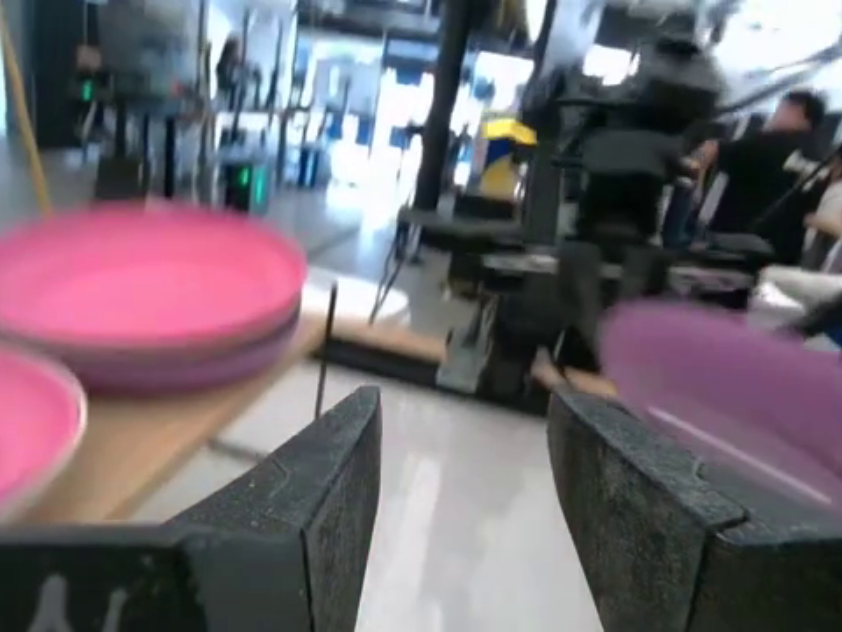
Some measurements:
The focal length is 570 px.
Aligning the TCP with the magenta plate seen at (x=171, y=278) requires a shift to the left.
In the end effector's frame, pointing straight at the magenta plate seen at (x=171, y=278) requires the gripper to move down.
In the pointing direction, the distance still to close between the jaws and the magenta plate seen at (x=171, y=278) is 0.278 m.
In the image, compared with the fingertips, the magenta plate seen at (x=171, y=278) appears higher.
